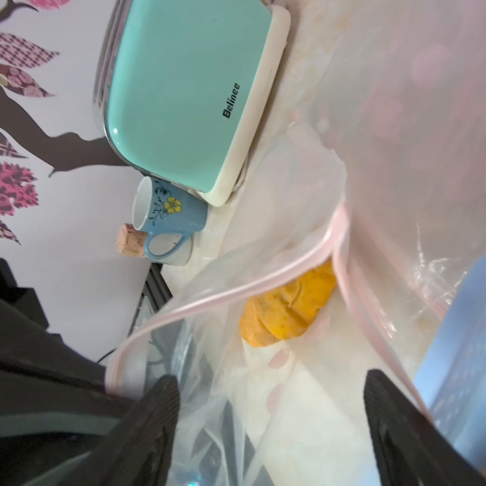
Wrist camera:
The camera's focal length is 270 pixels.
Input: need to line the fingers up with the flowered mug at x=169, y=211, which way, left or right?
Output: left
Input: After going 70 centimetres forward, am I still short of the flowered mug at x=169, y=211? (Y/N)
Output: N
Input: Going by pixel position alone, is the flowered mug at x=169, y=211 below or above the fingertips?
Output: above
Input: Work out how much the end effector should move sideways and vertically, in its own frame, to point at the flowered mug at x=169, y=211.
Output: left: 16.1 centimetres, then down: 7.1 centimetres
